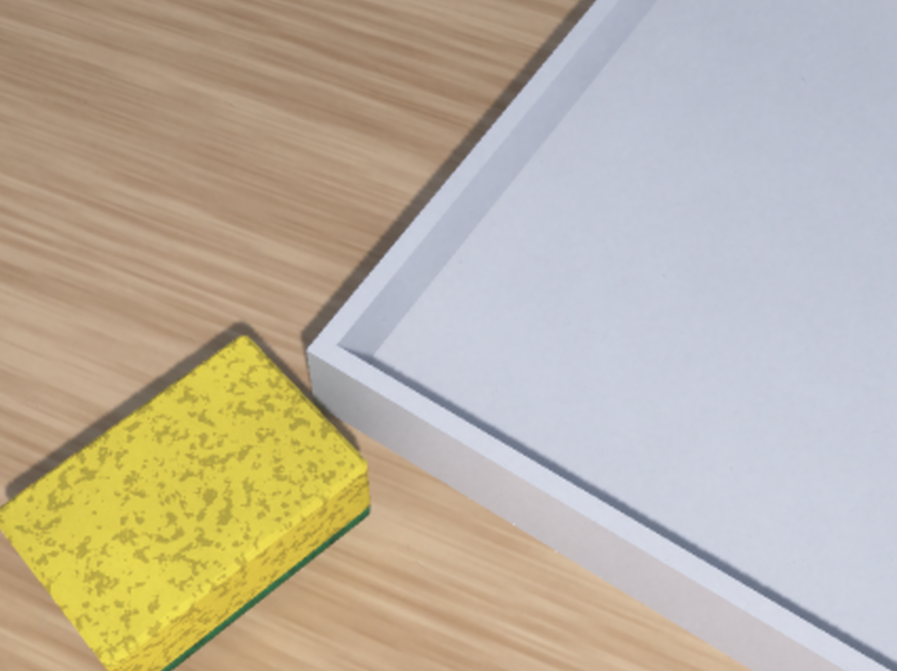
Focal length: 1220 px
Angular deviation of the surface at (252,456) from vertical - 90 degrees
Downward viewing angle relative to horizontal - 58 degrees
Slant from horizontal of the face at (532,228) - 0 degrees
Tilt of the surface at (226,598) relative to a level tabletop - 90 degrees
